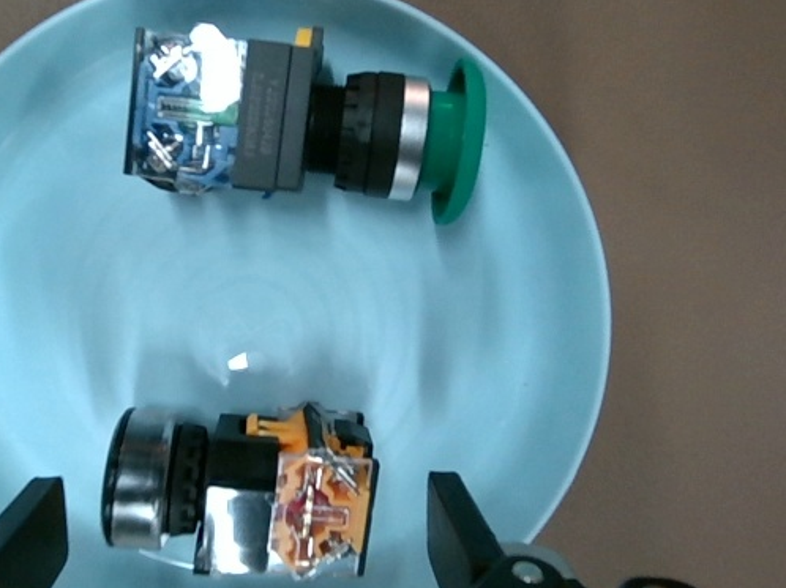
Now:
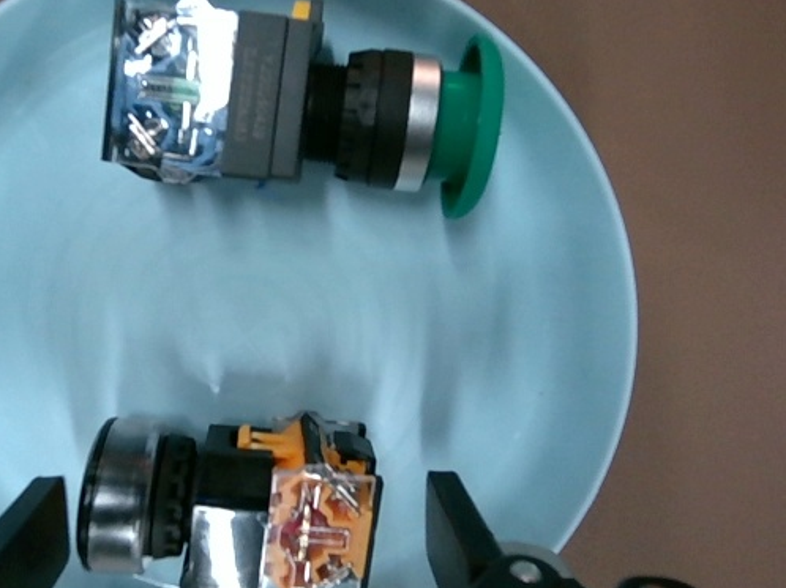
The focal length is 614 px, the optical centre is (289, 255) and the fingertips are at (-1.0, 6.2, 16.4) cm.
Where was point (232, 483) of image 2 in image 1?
[242, 466]
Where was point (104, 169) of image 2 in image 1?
[123, 180]
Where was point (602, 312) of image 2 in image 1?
[579, 310]
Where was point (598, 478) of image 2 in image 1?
[577, 461]
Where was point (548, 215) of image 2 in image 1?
[530, 220]
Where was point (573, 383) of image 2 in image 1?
[554, 375]
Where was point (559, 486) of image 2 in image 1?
[541, 469]
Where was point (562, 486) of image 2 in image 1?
[544, 469]
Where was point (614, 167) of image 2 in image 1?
[590, 177]
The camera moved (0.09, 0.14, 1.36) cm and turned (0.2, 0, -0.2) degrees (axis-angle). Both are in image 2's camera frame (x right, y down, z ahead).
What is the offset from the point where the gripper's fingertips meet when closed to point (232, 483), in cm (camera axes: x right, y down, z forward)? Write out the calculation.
Same point in image 1: (242, 466)
Lens distortion: small
With the camera's turn undone = (242, 466) rotated by (-0.2, 0, 0.2) degrees = (241, 468)
Parallax in y = 468 - 483 = -15 px
Pixels from centre = 468 - 255 = 213 px
Depth = (focal length × move down - pixels from centre × move ahead) / parallax = (614 × 0.14 - 213 × 1.36) / (-15) = (85.96 - 289.68) / (-15) = -203.72 / (-15) = 13.6 cm
Right of the camera = (x - centre x) × depth / focal length = (232 - 289) × 13.6 / 614 = -1.3 cm
Down from the camera = (y - centre y) × depth / focal length = (483 - 255) × 13.6 / 614 = 5.1 cm
From the fingertips = (right, down, depth) - fingertips = (-1.3, 5.1, 13.6) - (-1.0, 6.2, 16.4) = (-0.3, -1.1, -2.8) cm
Is that point where the fingertips would close? maybe
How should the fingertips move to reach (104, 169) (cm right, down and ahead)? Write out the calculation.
Same point in image 1: (123, 180)
Lens distortion: small
With the camera's turn undone = (123, 180) rotated by (-0.2, 0, 0.2) degrees = (123, 182)
Parallax in x = 123 - 104 = 19 px
Pixels from centre = 123 - 289 = -166 px
Depth = (focal length × move right - pixels from centre × move ahead) / parallax = (614 × 0.09 - (-166) × 1.36) / 19 = (55.26 - (-225.76)) / 19 = 281.02 / 19 = 14.8 cm
Right of the camera = (x - centre x) × depth / focal length = (104 - 289) × 14.8 / 614 = -4.5 cm
Down from the camera = (y - centre y) × depth / focal length = (169 - 255) × 14.8 / 614 = -2.1 cm
From the fingertips = (right, down, depth) - fingertips = (-4.5, -2.1, 14.8) - (-1.0, 6.2, 16.4) = (-3.5, -8.3, -1.6) cm
Is that point where the fingertips would close? no
